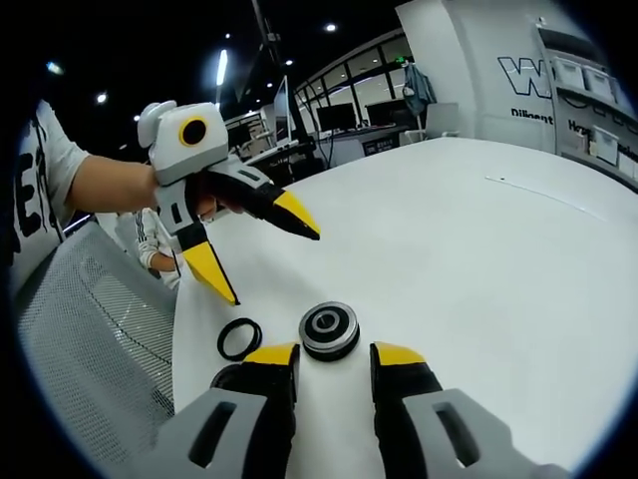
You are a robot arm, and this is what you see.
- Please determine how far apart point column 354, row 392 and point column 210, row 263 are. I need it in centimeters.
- That's roughly 12.2 centimeters.
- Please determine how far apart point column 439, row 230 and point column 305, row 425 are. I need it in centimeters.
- That's roughly 23.4 centimeters.
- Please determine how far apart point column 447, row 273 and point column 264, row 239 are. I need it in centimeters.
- That's roughly 26.5 centimeters.
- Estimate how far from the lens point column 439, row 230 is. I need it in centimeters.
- I'd estimate 22.5 centimeters.
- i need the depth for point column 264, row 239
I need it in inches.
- 12.9 inches, roughly.
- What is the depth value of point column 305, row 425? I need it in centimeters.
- It's roughly 9.2 centimeters from the lens.
